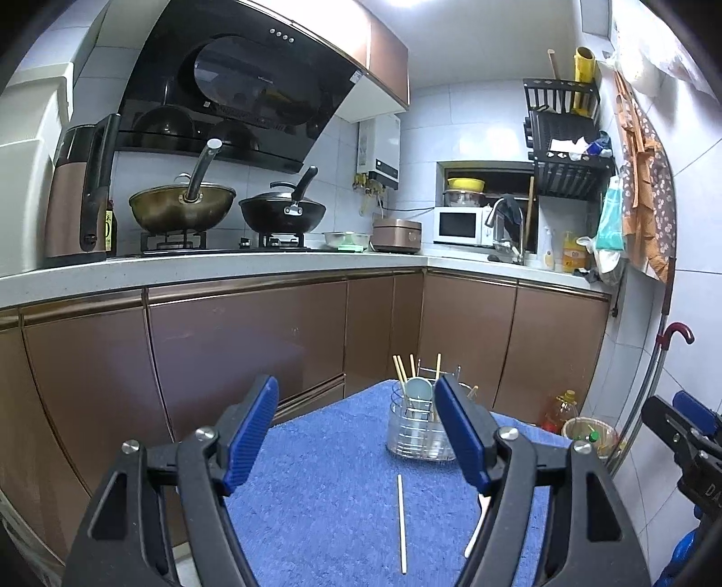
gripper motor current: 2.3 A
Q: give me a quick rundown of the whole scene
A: A robot with blue-tipped grippers is working over a blue cloth-covered surface that has a wire utensil holder and a loose chopstick on it. Behind it is a kitchen counter with brown cabinets, two pans on the stove and a dark range hood above. A sink, a black wall rack and some hanging aprons are on the right.
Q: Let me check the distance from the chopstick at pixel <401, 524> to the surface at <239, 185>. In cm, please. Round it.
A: 126 cm
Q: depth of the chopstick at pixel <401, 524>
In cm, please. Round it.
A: 30 cm
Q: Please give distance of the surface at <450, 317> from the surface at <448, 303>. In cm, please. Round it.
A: 7 cm
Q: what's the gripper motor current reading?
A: 2.3 A
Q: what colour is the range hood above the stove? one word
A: Black
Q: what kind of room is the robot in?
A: A kitchen
